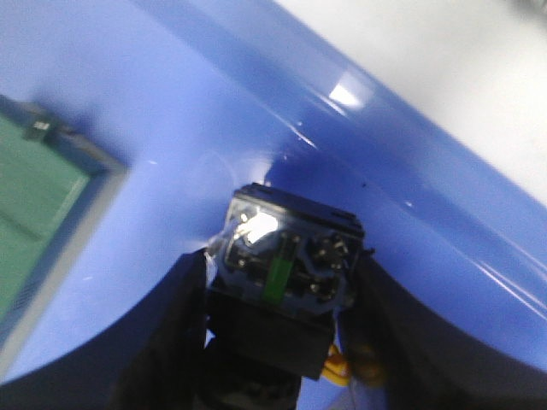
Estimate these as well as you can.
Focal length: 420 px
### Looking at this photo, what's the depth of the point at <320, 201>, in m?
The image puts the point at <320, 201> at a depth of 0.151 m.

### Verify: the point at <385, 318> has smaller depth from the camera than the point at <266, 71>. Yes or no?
yes

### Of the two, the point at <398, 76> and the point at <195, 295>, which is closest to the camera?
In the comparison between the point at <398, 76> and the point at <195, 295>, the closer to the camera is the point at <195, 295>.

